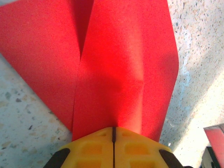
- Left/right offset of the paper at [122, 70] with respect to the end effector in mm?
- right by 5 millimetres
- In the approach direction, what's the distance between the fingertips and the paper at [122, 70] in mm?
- 10 millimetres
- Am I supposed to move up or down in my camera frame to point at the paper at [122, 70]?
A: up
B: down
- A
